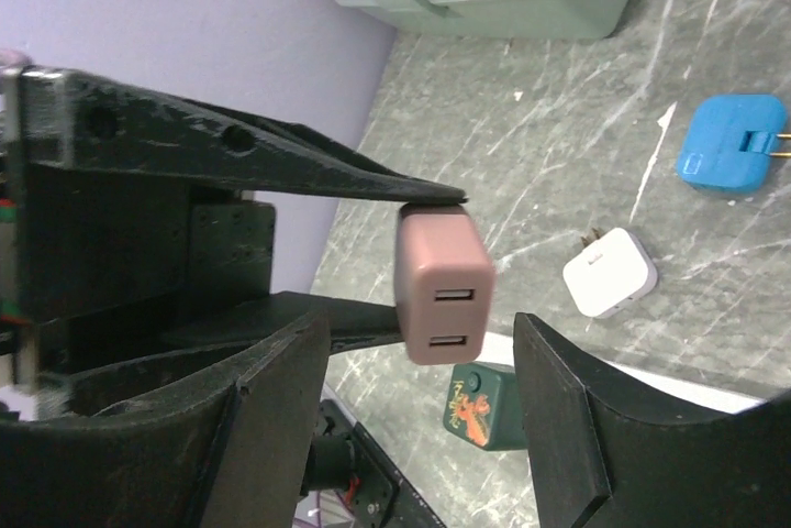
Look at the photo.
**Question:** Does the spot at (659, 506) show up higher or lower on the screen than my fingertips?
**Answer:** Lower

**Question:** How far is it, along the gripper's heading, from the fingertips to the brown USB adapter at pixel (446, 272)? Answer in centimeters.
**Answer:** Approximately 0.6 cm

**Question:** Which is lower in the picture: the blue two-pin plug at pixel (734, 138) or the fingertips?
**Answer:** The fingertips

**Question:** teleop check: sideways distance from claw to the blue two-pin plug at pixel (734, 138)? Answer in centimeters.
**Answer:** Right 20.6 cm

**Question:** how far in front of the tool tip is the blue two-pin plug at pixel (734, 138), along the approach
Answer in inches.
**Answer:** Approximately 7.5 in

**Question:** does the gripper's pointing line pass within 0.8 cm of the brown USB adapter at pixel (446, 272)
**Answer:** Nope

